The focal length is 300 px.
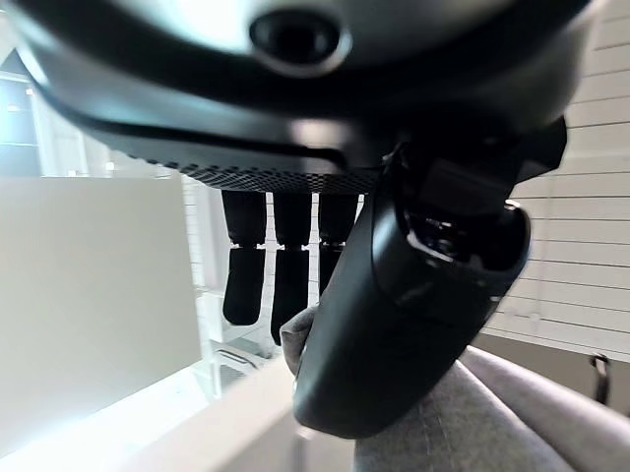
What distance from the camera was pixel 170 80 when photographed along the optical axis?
4.7cm

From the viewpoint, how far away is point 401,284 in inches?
2.58

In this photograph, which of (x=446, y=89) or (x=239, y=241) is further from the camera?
(x=239, y=241)

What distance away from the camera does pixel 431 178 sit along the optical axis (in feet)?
0.21

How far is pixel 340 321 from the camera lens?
3.25 inches

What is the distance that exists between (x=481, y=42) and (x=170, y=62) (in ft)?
0.15

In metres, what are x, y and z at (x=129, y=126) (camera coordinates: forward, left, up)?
(0.054, 0.036, 0.022)

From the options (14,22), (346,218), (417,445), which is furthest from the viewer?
(346,218)

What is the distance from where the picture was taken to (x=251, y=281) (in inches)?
6.21

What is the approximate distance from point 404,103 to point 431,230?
0.03 metres

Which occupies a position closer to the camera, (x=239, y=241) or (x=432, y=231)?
(x=432, y=231)

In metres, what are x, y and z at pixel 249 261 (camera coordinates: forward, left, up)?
(0.156, 0.042, -0.007)

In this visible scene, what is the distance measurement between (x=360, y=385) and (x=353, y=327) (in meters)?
0.02

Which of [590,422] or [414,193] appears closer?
[414,193]

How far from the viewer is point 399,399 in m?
0.09

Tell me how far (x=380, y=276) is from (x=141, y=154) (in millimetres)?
57

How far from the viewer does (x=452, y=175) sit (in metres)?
0.06

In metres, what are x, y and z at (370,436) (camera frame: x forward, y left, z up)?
(0.101, -0.014, -0.064)

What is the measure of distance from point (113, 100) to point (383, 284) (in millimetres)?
61

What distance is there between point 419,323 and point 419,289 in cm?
1.0

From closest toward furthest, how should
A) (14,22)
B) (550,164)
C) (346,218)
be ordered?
(14,22) → (550,164) → (346,218)

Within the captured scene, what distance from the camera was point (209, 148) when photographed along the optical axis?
60mm

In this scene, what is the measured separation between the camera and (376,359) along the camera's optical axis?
8.1 cm
